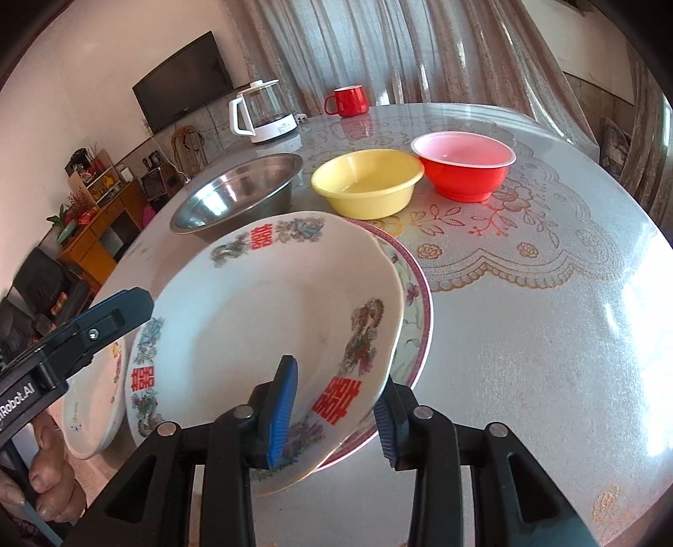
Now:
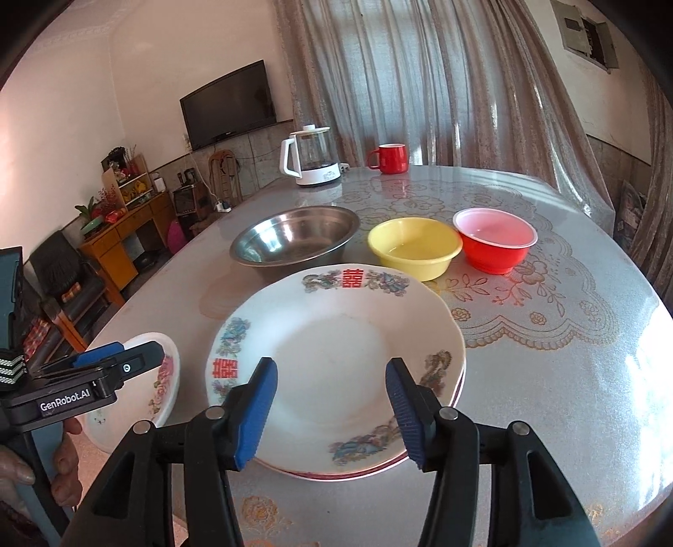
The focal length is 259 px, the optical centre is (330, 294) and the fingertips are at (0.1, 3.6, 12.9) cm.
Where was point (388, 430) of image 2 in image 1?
[321, 415]
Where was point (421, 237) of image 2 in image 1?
[377, 169]
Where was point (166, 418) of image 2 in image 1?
[116, 430]
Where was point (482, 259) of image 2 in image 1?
[452, 186]
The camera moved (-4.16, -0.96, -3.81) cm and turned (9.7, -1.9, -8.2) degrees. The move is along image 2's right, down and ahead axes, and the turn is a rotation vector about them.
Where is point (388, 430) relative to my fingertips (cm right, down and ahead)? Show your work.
Same point in image 1: (321, 415)
Lens distortion: too large to triangulate
Depth ≈ 13.4 cm
Right of the camera ≈ 3.4 cm
Down from the camera ≈ 8.0 cm
From the fingertips = (right, down, depth) - fingertips = (3.4, 8.0, 13.4) - (0.1, 3.6, 12.9) = (3.3, 4.4, 0.5) cm
Between the fingers? no
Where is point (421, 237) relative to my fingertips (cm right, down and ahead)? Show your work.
Same point in image 1: (377, 169)
Lens distortion: small
Corrected for the turn = (377, 169) rotated by (-9.7, 1.9, 8.2) degrees = (396, 227)
Parallax in x = 396 - 421 = -25 px
Pixels from centre = 396 - 330 = 66 px
Depth = (focal length × move right - pixels from centre × move ahead) / parallax = (259 × (-4.16) - 66 × (-3.81)) / (-25) = (-1077.44 - (-251.46)) / (-25) = -825.98 / (-25) = 33.0 cm
Right of the camera ≈ 12.3 cm
Down from the camera ≈ -7.7 cm
From the fingertips = (right, down, depth) - fingertips = (12.3, -7.7, 33.0) - (0.1, 3.6, 12.9) = (12.2, -11.3, 20.1) cm
Between the fingers? no
